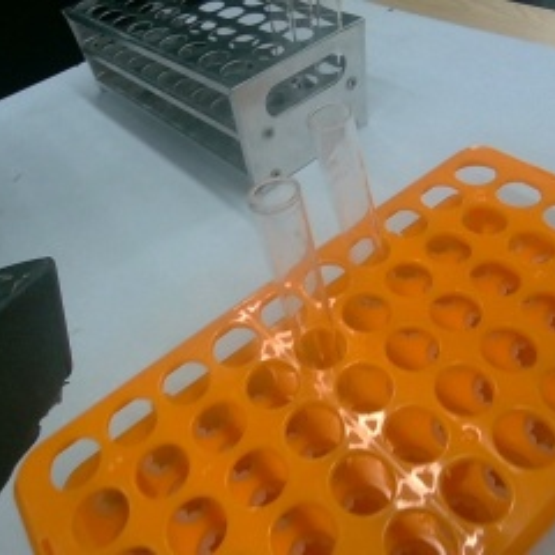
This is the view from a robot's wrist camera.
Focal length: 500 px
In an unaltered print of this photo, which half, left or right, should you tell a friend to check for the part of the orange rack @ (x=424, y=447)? right
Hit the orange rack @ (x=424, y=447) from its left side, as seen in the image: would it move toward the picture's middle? no
